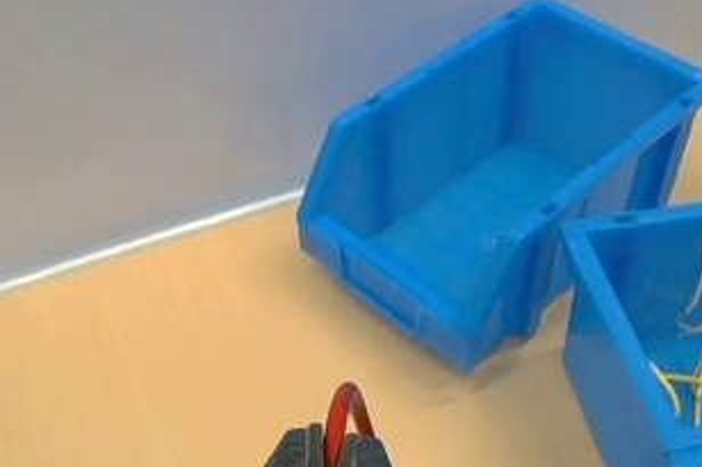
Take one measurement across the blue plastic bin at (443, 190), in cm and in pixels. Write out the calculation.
True span ≈ 24.9 cm
Opposite edges: (361, 298), (624, 35)
Apparent span = √((624 - 361)² + (298 - 35)²) = 372 px
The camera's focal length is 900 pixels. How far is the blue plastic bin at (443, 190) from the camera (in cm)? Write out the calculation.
Distance = focal length · true span / apparent span = 900 · 24.9 / 372 = 60.2 cm
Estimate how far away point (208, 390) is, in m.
0.558
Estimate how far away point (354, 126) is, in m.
0.551
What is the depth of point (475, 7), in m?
0.619
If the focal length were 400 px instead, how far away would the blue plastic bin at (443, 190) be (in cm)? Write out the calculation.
Distance = focal length · true span / apparent span = 400 · 24.9 / 372 = 26.8 cm
